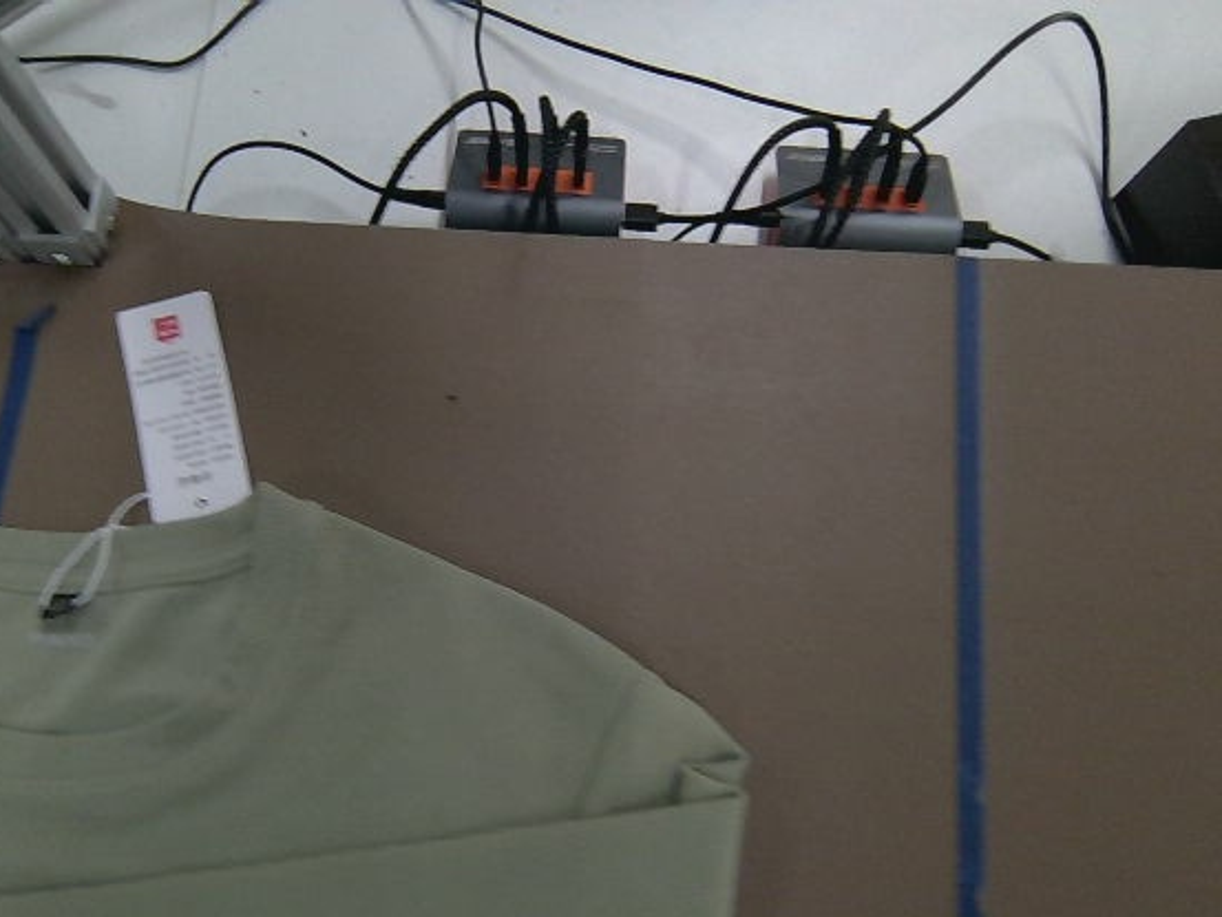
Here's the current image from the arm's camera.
How wide is the tag where the fingers would close on it? -> I'd estimate 0.041 metres.
Find the depth of the tag. -> Roughly 0.435 metres.
